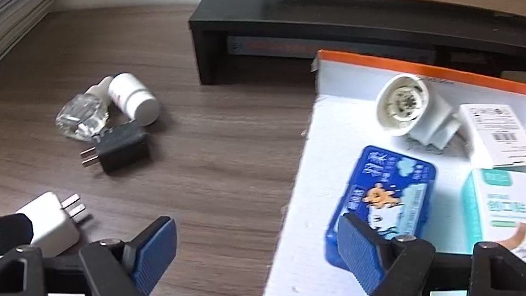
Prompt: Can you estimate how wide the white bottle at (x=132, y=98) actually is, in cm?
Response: Roughly 3.2 cm.

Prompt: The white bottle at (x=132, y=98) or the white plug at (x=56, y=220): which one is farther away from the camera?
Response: The white bottle sits farther back.

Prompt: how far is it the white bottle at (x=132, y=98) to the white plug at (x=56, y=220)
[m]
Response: Roughly 0.140 m.

